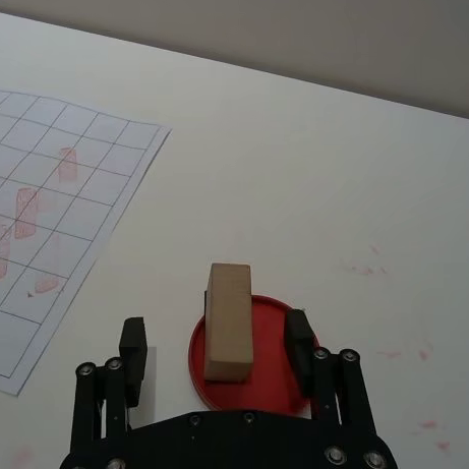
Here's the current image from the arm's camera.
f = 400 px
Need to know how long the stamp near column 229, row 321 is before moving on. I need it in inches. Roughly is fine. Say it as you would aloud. Two inches
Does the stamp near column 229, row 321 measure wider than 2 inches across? No
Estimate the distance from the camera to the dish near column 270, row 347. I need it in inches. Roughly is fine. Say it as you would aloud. Eight inches
